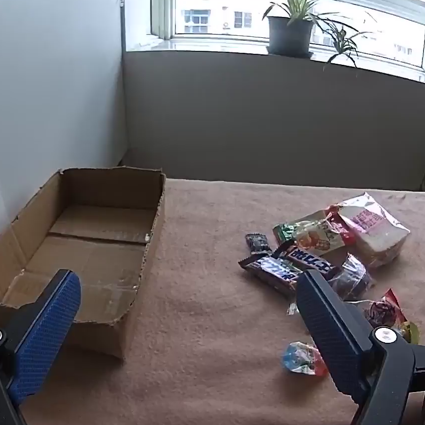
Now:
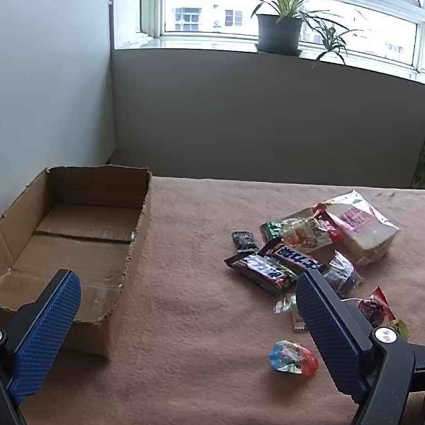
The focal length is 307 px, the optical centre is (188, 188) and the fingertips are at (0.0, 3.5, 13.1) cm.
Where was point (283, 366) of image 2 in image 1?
[297, 367]
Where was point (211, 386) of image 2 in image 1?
[224, 387]
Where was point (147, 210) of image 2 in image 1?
[162, 211]
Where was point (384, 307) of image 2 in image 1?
[396, 309]
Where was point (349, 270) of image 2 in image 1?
[361, 272]
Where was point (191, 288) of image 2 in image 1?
[205, 289]
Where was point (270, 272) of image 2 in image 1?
[284, 274]
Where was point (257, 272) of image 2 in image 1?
[271, 274]
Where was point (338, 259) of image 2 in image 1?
[350, 261]
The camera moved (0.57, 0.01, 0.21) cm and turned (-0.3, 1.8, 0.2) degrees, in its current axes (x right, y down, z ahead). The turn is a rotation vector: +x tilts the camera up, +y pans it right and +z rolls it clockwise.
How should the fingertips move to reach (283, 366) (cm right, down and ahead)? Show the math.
Match in image 1: (297, 367)
Lens distortion: too large to triangulate
Depth ≈ 21.9 cm
Right of the camera ≈ 8.1 cm
Down from the camera ≈ 15.1 cm
Offset = (right, down, depth) - fingertips = (8.1, 15.1, 21.9) - (0.0, 3.5, 13.1) = (8.1, 11.6, 8.8) cm
Between the fingers? no
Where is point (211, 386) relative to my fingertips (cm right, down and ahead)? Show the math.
Match in image 1: (224, 387)
Lens distortion: too large to triangulate
Depth ≈ 22.1 cm
Right of the camera ≈ 1.9 cm
Down from the camera ≈ 16.8 cm
Offset = (right, down, depth) - fingertips = (1.9, 16.8, 22.1) - (0.0, 3.5, 13.1) = (1.9, 13.3, 9.0) cm
Between the fingers? no
